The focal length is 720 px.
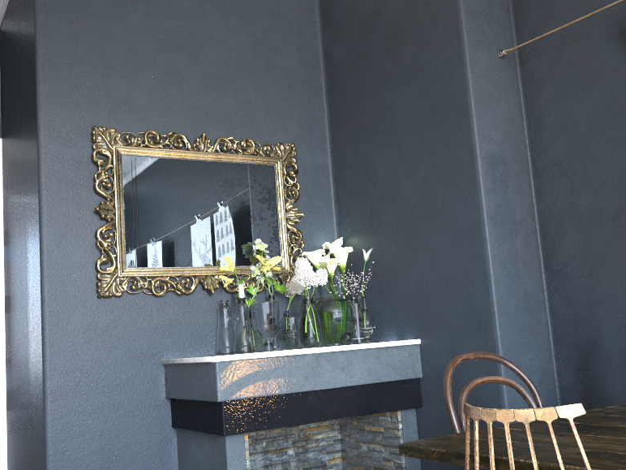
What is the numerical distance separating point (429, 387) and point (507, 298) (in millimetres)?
578

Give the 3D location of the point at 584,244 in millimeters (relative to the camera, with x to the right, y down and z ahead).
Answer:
(1072, 39, 2831)

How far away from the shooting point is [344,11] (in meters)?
3.80

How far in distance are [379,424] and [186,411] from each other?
0.89 meters

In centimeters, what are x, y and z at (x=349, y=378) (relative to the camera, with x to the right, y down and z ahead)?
(15, 60, 302)

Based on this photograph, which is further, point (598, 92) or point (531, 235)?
point (531, 235)

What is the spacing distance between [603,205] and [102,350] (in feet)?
7.06

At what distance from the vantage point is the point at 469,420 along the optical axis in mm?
1398

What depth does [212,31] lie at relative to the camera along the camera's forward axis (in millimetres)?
3661

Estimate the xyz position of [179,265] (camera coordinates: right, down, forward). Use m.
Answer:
(-0.62, 0.14, 3.34)

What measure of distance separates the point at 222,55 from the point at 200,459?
196cm

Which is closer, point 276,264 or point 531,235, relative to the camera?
point 531,235

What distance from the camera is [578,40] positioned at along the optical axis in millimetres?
2864

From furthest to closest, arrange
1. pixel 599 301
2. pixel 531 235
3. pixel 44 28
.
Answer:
pixel 44 28 → pixel 531 235 → pixel 599 301

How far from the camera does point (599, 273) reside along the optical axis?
2.77 meters

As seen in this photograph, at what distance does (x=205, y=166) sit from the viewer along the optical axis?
138 inches

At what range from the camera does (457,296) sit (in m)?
3.02

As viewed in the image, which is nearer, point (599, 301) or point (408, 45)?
point (599, 301)

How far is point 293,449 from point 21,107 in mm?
2119

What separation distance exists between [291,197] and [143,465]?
1.48 metres

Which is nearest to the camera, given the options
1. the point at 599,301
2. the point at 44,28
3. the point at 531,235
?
the point at 599,301

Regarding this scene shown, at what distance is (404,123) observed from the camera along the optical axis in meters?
3.35

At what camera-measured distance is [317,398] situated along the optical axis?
2950 mm
